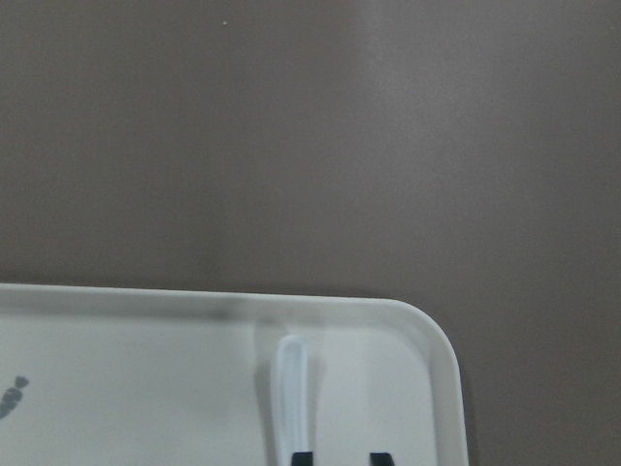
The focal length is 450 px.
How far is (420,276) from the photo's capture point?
0.235m

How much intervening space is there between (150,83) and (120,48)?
1.05 inches

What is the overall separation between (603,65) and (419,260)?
21.1 centimetres

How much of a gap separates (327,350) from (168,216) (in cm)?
10.0

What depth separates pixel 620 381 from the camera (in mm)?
240

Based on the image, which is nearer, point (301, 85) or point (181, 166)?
point (181, 166)

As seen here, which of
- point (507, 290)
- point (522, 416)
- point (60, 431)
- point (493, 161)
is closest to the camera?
point (60, 431)

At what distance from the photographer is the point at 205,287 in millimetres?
212

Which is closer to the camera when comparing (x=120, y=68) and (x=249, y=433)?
(x=249, y=433)

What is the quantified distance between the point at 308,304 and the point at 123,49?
6.58 inches

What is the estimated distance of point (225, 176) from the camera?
231mm

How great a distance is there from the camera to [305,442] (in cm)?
19.8

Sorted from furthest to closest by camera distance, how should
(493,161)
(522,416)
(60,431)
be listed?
(493,161) → (522,416) → (60,431)

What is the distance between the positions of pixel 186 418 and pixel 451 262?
0.497 ft

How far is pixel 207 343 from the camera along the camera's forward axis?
203 millimetres

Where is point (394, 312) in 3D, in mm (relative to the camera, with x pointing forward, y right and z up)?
(220, 41, -37)

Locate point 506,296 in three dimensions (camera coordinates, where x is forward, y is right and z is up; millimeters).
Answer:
(242, 105, -33)

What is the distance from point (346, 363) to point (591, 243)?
0.166 metres

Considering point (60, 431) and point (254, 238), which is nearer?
point (60, 431)

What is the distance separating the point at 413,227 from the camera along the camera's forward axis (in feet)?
0.800

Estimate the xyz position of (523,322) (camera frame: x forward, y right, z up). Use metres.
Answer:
(0.239, 0.112, -0.046)

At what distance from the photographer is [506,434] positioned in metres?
0.218

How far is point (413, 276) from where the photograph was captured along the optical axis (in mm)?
235
